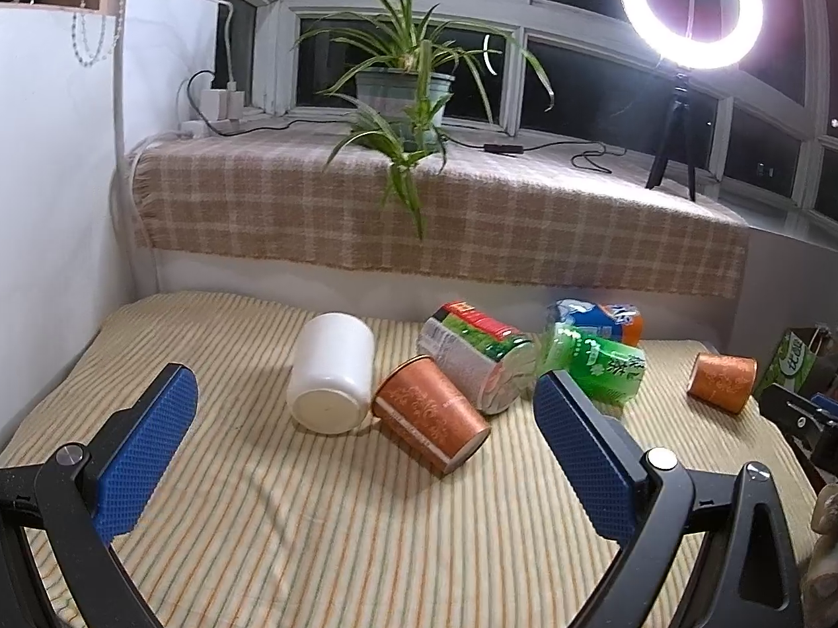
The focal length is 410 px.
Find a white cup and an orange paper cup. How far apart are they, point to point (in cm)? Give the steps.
White cup: pixel (328, 390), depth ≈ 31.6 cm
Orange paper cup: pixel (417, 399), depth ≈ 30.8 cm
Gap across the image ≈ 7.1 cm
Depth gap = 31.6 - 30.8 = 0.8 cm
Straight-line distance = sqrt(gap across the image^2 + depth gap^2) = sqrt(7.1^2 + 0.8^2) = 7.1 cm
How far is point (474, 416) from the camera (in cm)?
29.9
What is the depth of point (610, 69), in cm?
107.1
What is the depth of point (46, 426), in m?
0.28
